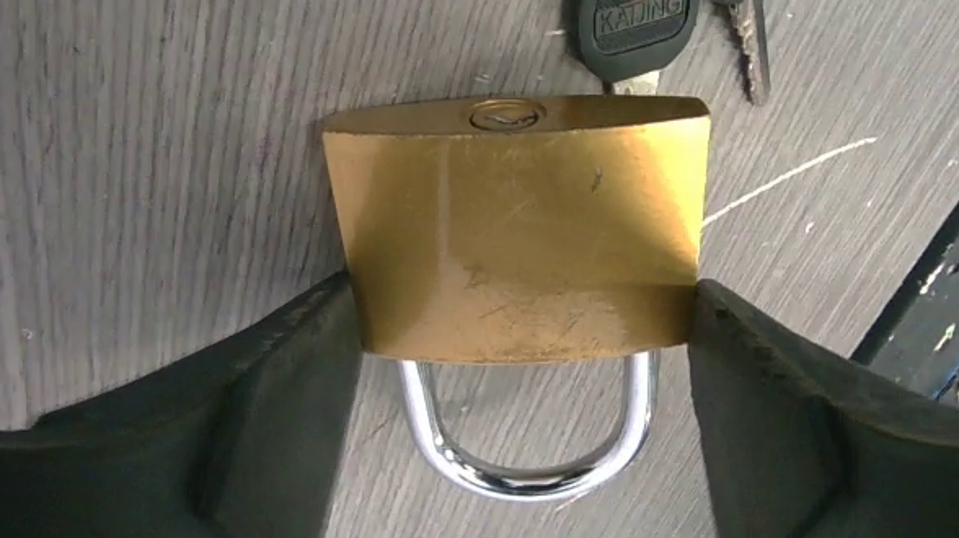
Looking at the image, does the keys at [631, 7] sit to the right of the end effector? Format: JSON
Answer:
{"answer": true}
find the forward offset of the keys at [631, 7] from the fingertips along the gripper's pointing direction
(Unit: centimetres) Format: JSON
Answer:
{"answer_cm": 3.0}
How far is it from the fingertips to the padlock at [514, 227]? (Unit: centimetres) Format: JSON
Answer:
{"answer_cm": 3.2}
